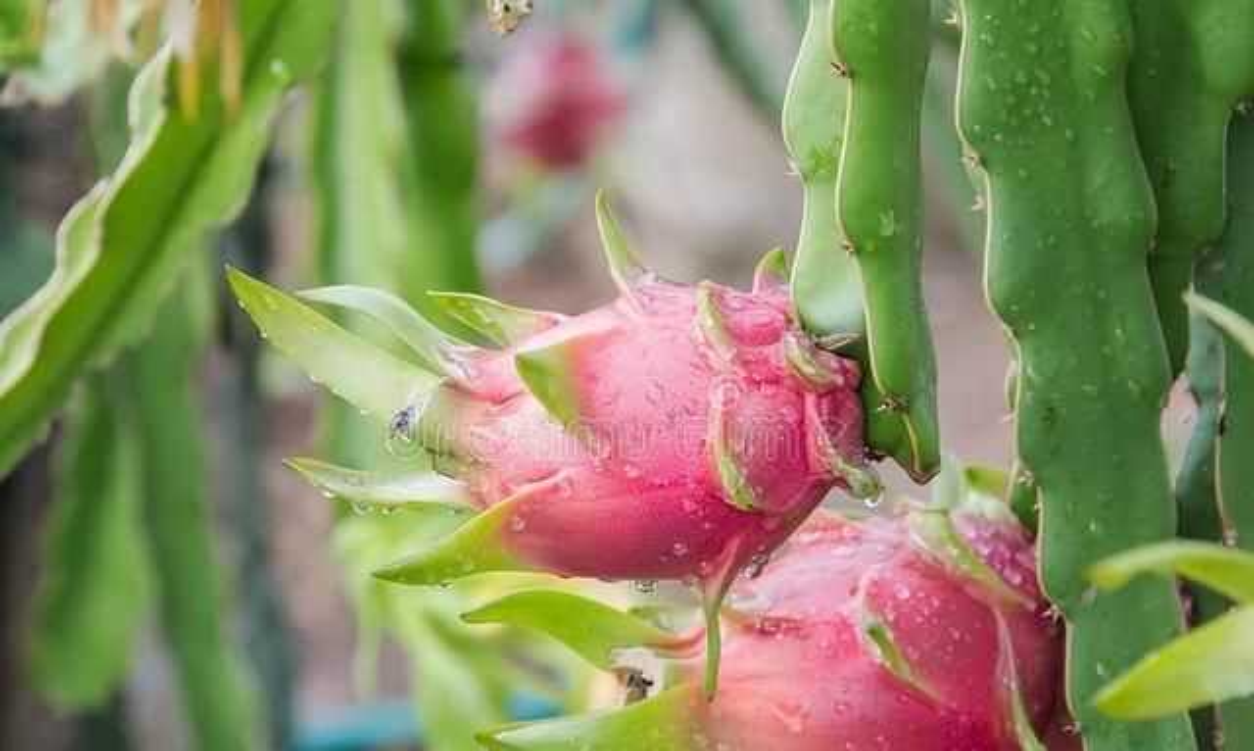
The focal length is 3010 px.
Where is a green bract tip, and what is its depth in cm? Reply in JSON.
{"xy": [618, 248], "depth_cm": 77.5}
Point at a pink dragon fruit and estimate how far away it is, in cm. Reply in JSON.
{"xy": [602, 422], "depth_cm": 72.2}
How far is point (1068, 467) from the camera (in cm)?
72.3
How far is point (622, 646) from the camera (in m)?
0.782
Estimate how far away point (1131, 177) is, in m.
0.722
